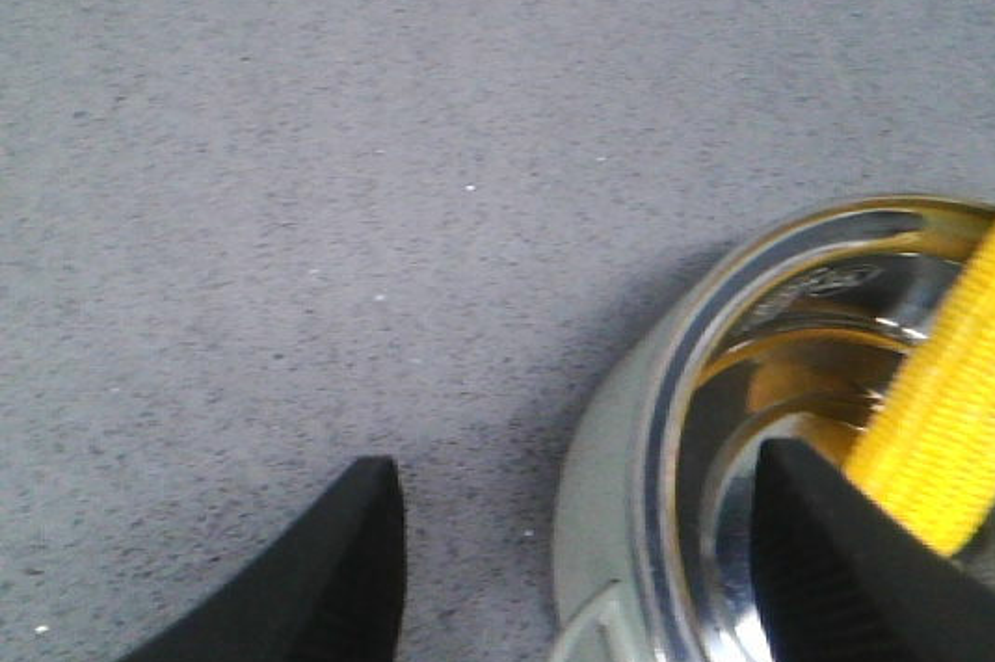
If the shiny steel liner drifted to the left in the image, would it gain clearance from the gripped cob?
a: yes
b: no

a

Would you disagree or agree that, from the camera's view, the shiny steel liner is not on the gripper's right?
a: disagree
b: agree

a

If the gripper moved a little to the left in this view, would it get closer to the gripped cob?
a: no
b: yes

a

